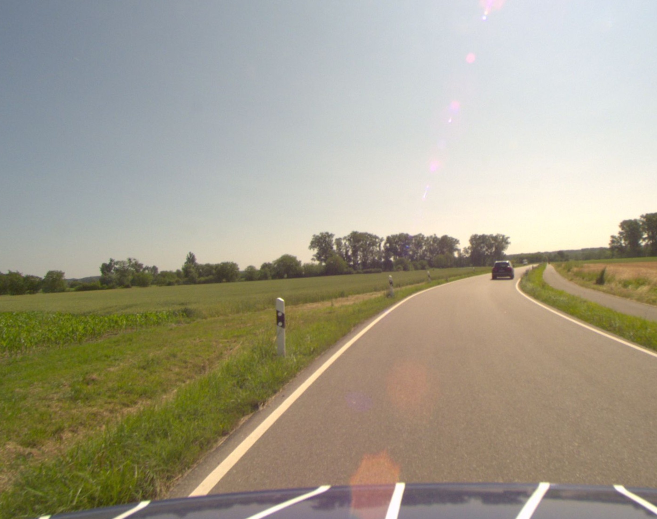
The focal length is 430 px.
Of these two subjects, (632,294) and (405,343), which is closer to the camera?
(405,343)

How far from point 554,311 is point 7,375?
601 inches

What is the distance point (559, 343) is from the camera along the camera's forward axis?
8071 millimetres

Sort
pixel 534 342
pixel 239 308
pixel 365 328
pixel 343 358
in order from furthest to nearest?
pixel 239 308
pixel 365 328
pixel 534 342
pixel 343 358

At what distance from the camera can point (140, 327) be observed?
19.2 meters

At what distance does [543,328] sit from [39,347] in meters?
17.5

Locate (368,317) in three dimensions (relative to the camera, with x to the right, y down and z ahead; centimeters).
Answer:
(137, 182, 1338)

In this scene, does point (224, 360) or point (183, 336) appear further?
point (183, 336)

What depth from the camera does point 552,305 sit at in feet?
47.9

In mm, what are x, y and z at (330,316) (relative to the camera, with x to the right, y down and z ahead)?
(224, 2248, 16952)

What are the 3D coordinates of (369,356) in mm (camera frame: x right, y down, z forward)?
(832, 1796, 7840)

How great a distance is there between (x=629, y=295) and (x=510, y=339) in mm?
12732

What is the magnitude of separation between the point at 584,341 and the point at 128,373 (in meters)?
10.3

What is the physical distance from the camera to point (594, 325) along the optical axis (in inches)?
394

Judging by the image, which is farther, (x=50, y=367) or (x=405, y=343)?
(x=50, y=367)

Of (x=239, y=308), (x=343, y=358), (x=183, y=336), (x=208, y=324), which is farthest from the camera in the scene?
(x=239, y=308)

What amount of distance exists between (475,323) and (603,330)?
322 cm

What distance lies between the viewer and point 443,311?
1403 cm

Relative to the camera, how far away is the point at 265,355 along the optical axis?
774 centimetres

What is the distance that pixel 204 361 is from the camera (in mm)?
12104

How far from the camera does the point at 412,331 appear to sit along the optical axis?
10.5 metres

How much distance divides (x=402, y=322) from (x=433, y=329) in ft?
5.06

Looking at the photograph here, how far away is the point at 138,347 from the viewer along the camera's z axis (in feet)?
49.4
